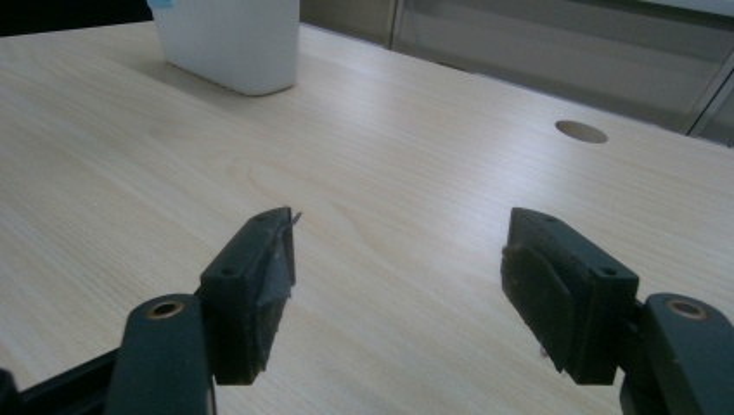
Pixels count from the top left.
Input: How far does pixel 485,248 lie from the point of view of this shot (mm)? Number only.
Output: 213
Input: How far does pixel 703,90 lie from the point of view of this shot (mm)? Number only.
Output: 1225
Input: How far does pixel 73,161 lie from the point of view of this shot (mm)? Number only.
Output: 233
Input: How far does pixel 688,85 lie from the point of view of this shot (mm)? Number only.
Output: 1238
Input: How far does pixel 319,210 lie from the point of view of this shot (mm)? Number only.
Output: 224
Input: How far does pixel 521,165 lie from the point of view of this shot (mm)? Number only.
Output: 299
